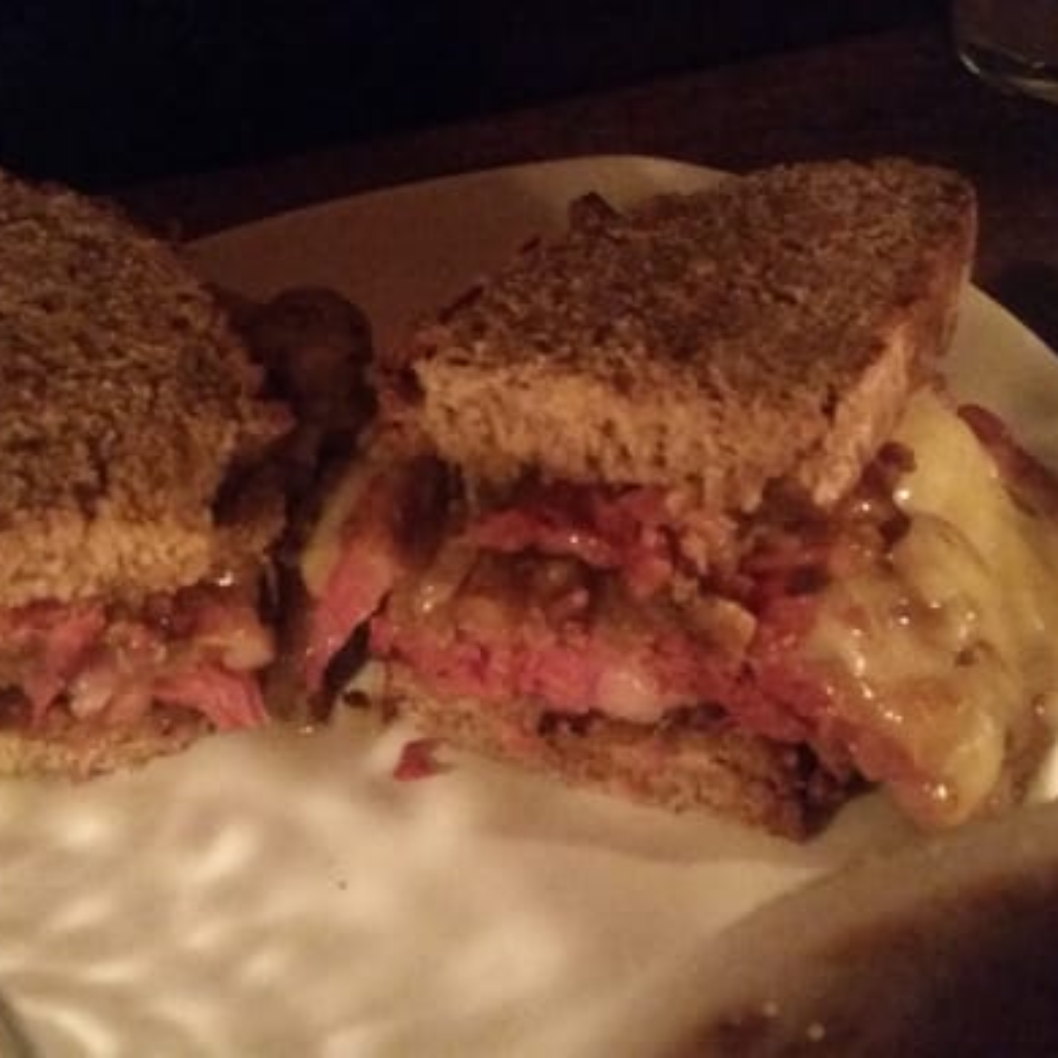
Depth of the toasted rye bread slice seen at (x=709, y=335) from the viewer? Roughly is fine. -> That's 54 centimetres.
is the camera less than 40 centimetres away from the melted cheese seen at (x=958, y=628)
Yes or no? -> no
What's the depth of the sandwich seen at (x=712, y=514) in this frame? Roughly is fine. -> Its depth is about 53 centimetres.
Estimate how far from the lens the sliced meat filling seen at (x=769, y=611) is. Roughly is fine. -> The sliced meat filling seen at (x=769, y=611) sits about 52 centimetres away.
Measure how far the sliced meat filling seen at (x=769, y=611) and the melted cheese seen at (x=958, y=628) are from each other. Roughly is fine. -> That's roughly 3 centimetres.
